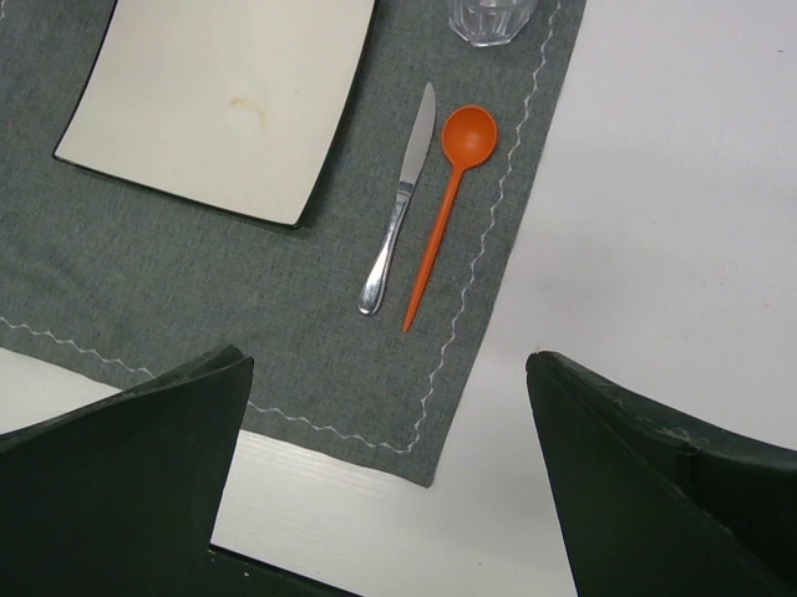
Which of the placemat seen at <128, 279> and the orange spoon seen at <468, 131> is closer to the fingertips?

the orange spoon

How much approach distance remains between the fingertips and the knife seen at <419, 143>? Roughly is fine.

254 mm

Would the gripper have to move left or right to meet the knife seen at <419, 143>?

right

